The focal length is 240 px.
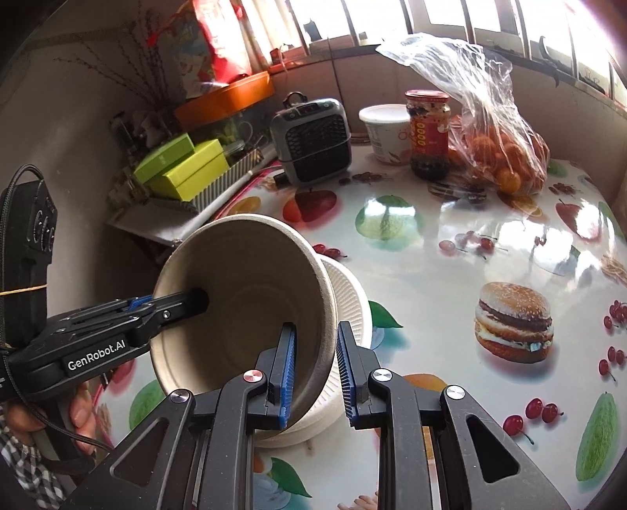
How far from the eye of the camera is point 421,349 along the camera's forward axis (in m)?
0.18

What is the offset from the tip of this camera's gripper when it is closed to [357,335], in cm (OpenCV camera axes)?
(3.2, 1.5, 4.5)

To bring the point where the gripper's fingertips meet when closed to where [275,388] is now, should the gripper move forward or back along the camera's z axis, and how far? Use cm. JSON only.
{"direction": "back", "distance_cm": 5.6}

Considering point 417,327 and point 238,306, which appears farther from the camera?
point 417,327

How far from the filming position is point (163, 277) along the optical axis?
147mm

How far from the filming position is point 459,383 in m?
0.15

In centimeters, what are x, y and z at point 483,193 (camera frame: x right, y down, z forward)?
(25.0, -10.7, 27.6)

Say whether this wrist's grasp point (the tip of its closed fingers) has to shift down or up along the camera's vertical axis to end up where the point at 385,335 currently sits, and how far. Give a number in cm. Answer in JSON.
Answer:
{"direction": "down", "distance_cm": 2.4}

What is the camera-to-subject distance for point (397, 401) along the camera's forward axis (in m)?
0.06

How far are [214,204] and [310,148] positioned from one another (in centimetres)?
25.9

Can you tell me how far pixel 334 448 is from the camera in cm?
14.6

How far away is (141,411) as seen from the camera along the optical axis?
0.20 meters

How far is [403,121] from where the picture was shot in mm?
304

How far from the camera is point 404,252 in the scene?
0.25 m

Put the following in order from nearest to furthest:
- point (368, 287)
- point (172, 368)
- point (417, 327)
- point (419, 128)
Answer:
point (172, 368), point (417, 327), point (368, 287), point (419, 128)

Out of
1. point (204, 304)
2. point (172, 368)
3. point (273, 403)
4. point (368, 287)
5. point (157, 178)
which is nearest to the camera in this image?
point (273, 403)

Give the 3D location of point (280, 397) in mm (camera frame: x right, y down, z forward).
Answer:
(-11, 44, 71)

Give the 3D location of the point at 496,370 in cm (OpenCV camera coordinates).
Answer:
(15.2, 8.6, 14.3)

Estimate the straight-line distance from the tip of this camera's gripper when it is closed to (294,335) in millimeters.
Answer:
23

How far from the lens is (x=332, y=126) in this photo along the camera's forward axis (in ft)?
1.03

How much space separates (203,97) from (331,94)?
0.34m

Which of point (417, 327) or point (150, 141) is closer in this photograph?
point (417, 327)

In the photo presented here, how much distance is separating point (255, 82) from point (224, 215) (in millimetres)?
393

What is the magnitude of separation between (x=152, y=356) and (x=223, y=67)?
657 mm

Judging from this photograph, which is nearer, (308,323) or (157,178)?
(308,323)

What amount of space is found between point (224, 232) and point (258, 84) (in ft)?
1.87

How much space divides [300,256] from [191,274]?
88mm
